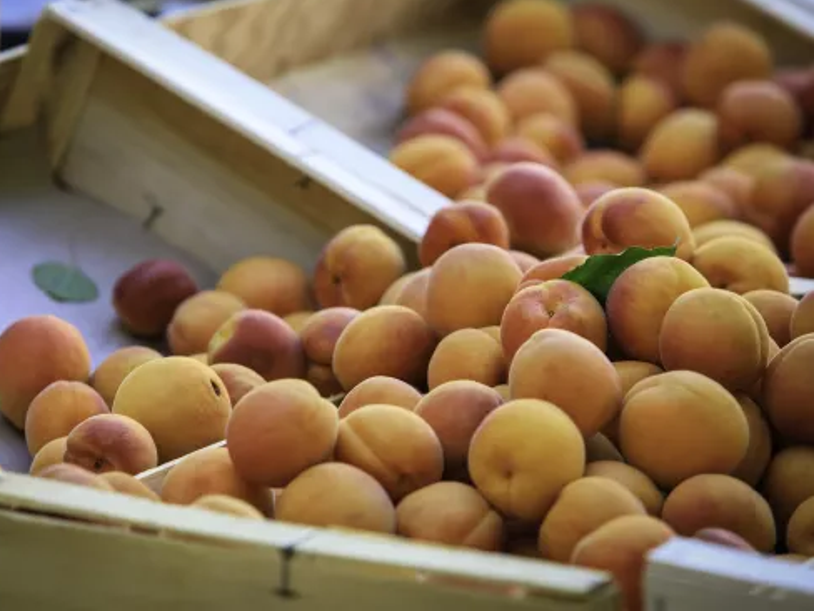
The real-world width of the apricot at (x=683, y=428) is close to 0.049 m.
